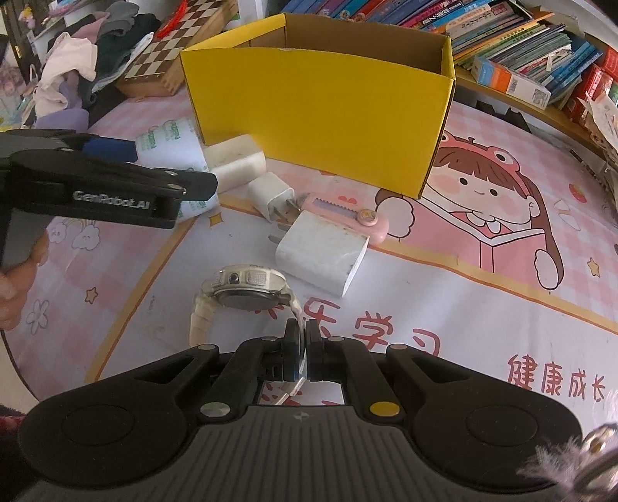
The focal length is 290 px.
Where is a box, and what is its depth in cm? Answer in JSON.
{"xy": [350, 100], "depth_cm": 19.1}
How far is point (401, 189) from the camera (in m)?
0.242
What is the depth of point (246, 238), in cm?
22.6
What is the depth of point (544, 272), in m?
0.194
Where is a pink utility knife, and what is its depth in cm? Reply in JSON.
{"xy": [370, 224], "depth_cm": 20.7}
